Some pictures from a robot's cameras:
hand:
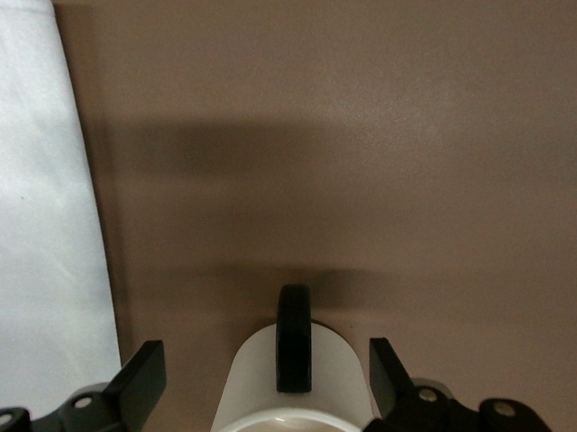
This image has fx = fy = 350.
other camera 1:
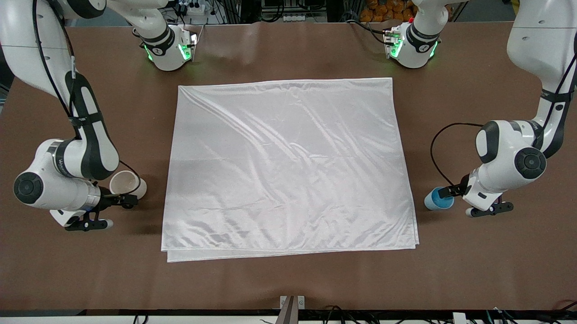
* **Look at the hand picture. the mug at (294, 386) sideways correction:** Right: 12 mm
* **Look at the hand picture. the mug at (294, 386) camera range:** 156 mm
